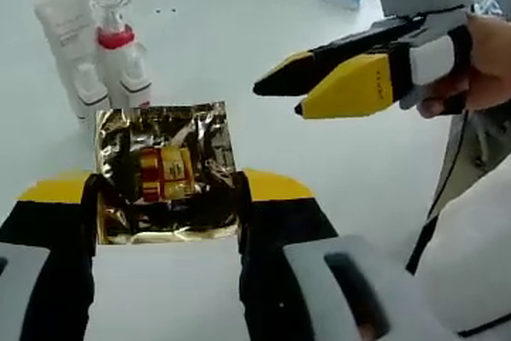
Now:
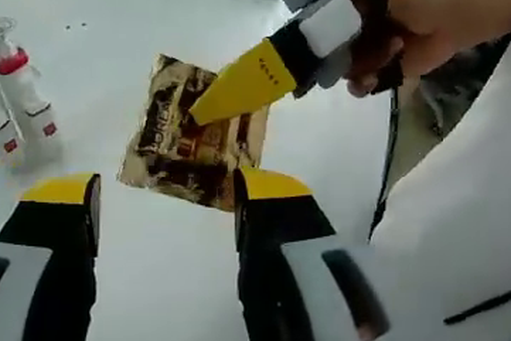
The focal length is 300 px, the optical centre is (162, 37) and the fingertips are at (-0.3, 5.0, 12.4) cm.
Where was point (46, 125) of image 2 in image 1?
[142, 102]
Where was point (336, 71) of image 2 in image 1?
[420, 95]
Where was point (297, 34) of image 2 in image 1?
[405, 58]
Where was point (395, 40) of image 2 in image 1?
[465, 76]
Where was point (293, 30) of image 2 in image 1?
[401, 52]
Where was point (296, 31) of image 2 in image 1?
[404, 55]
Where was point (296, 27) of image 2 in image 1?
[406, 51]
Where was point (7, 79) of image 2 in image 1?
[113, 54]
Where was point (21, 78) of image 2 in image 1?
[131, 54]
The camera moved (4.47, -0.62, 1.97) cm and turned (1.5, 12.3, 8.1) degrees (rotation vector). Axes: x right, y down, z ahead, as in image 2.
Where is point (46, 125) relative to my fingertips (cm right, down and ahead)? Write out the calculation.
Match in image 1: (142, 102)
Lens distortion: too large to triangulate
Estimated depth ≈ 29.5 cm
Right of the camera ≈ -12.5 cm
Down from the camera ≈ 9.4 cm
Offset = (right, down, depth) − fingertips = (-12.5, 9.4, 29.5) − (-0.3, 5.0, 12.4) = (-12.2, 4.4, 17.1) cm
If I closed now, would that point be between the fingertips? no
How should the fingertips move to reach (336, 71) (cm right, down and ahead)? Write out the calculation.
Match in image 1: (420, 95)
Lens distortion: too large to triangulate
Estimated depth ≈ 14.8 cm
Right of the camera ≈ 9.8 cm
Down from the camera ≈ 1.9 cm
Offset = (right, down, depth) − fingertips = (9.8, 1.9, 14.8) − (-0.3, 5.0, 12.4) = (10.1, -3.1, 2.4) cm
If I closed now, would that point be between the fingertips? no
